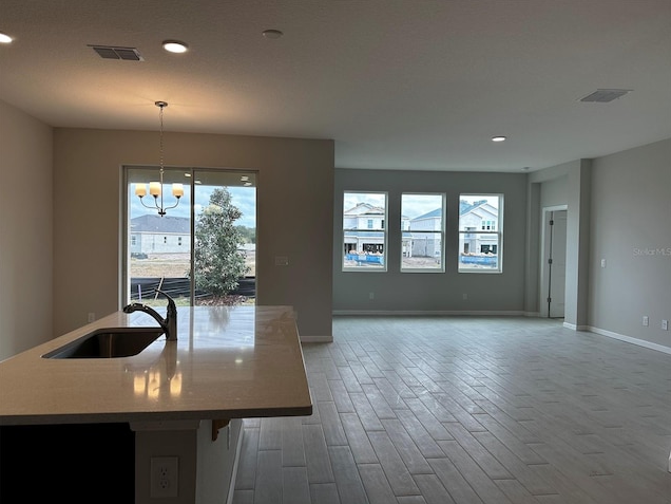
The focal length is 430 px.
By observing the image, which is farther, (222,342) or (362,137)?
(362,137)

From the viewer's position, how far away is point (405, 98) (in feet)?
13.5

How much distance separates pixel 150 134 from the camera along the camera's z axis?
559 cm

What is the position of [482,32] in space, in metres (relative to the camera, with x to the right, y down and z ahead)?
(0.95, -1.41, 2.79)

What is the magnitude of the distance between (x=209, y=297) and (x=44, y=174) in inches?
96.4

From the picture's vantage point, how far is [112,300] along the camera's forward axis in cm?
553

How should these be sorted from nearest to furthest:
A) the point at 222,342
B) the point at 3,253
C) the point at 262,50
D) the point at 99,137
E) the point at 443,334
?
1. the point at 222,342
2. the point at 262,50
3. the point at 3,253
4. the point at 99,137
5. the point at 443,334

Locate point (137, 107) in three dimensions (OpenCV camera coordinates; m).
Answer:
(-2.07, -1.52, 4.56)

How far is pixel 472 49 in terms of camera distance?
3.05 m

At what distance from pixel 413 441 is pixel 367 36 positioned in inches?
107

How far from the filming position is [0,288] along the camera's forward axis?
4392 millimetres

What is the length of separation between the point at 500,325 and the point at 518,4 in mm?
5909

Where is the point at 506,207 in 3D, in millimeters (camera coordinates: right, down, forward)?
(3404, -880, 8623)

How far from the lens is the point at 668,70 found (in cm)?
338

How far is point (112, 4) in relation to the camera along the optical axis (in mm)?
2557

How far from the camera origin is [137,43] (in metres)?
3.07

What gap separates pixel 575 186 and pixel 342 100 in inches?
188

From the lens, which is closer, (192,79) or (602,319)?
(192,79)

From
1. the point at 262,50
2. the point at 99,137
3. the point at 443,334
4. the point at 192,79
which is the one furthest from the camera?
the point at 443,334

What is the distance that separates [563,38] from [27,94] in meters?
4.66

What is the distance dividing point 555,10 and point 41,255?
5.66 meters

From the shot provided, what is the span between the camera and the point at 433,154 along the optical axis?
22.4ft

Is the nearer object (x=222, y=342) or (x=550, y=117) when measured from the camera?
(x=222, y=342)
